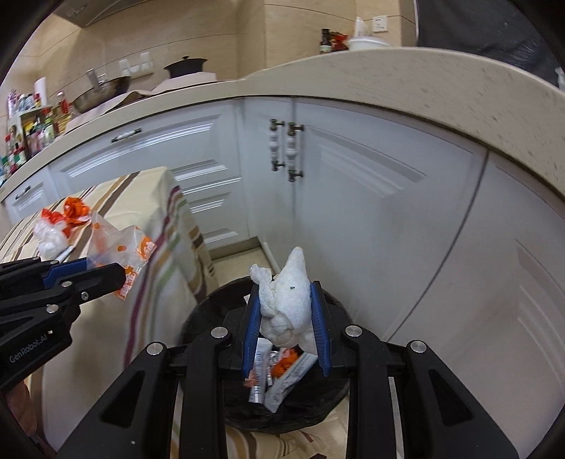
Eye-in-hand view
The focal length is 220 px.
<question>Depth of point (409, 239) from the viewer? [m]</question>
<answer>The distance from the camera to point (409, 239) is 0.21m.</answer>
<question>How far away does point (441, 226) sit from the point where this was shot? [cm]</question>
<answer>Looking through the camera, point (441, 226) is about 17cm away.</answer>
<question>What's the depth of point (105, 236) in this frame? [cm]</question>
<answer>Along the camera's viewing axis, point (105, 236) is 11cm out.</answer>
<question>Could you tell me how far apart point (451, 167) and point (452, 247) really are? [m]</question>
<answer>Going straight from point (451, 167) to point (452, 247) covers 0.07m.</answer>
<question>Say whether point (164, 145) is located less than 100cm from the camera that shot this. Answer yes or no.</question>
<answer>Yes.</answer>
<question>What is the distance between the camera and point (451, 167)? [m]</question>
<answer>The distance from the camera to point (451, 167) is 0.14m.</answer>
